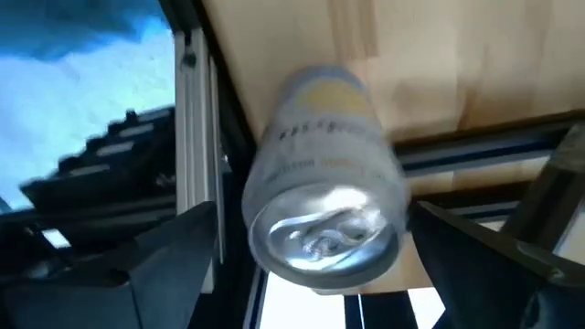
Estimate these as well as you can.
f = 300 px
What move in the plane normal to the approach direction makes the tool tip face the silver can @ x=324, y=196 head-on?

It needs 0.1 cm to the right and 0.8 cm up.

